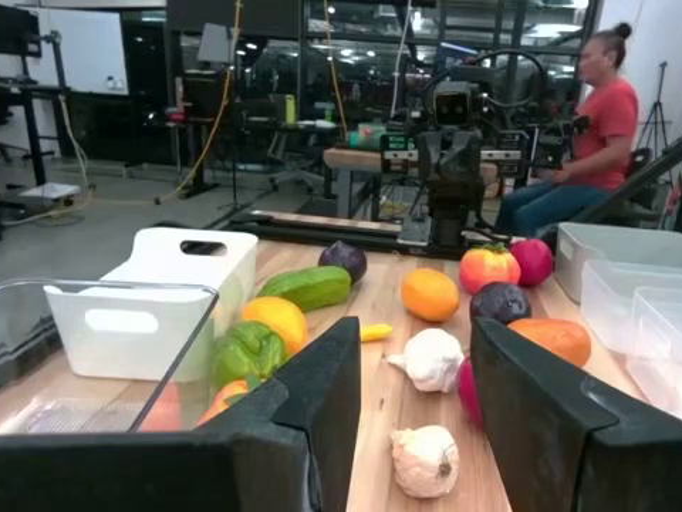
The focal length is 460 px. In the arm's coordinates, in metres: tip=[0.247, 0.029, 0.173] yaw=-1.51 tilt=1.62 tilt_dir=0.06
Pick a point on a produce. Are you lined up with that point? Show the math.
Produce: at (424, 448)
Going straight down, the gripper lands: below the picture
Error right in the picture ~ 0.034 m
Error up in the picture ~ 0.149 m
Picture right, in the arm's axes = (cos(yaw), sin(yaw)) = (cos(-1.51), sin(-1.51)) = (0.061, -0.998)
Picture up, in the arm's axes = (-sin(yaw), cos(yaw)) = (0.998, 0.061)
Move = error right * picture right + error up * picture up = 0.034 * (0.061, -0.998) + 0.149 * (0.998, 0.061) = (0.151, -0.025) m
New position = tip + move = (0.247, 0.029) + (0.151, -0.025) = (0.398, 0.004) m
Distance to move = sqrt(0.151**2 + (-0.025)**2) = 0.153 m
Lined up (within 0.02 m)? 0.153 >= 0.02, so no
